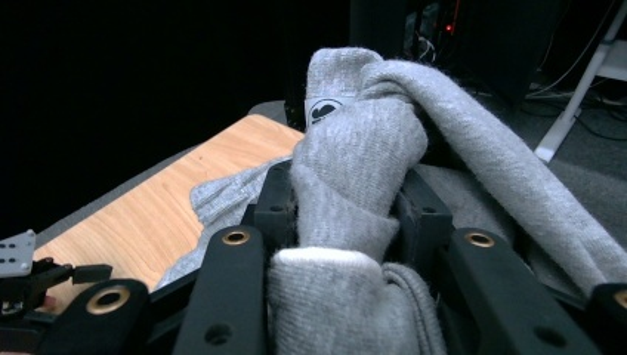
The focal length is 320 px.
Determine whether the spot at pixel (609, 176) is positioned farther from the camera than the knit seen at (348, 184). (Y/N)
Y
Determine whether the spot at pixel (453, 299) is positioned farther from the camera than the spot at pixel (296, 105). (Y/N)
N
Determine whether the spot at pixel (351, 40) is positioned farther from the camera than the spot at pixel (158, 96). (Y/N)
Y
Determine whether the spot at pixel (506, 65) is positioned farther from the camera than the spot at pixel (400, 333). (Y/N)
Y
